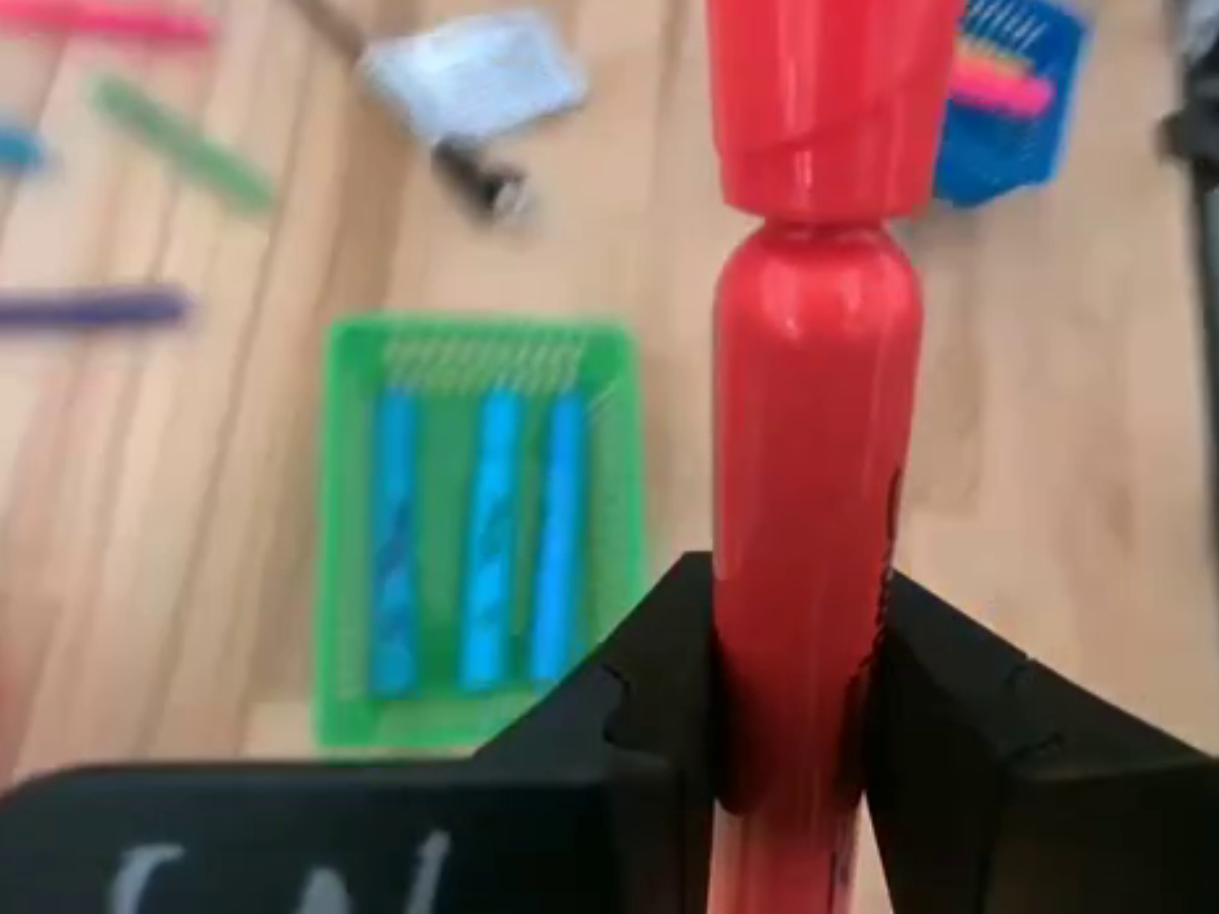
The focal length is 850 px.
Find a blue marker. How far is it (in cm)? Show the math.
Pixel: (489, 565)
Endpoints: (481, 689), (502, 389)
Apparent size = √((502 − 481)² + (689 − 389)²) = 301 px
True size ≈ 12.0 cm
Depth = focal length × true size / apparent size = 850 × 12.0 / 301 = 33.9 cm
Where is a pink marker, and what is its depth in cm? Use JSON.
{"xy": [147, 22], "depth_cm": 35.8}
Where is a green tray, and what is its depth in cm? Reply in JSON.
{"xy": [445, 356], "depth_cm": 32.9}
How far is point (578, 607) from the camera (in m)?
0.35
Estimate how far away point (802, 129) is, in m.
0.06
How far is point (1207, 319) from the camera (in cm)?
50.1
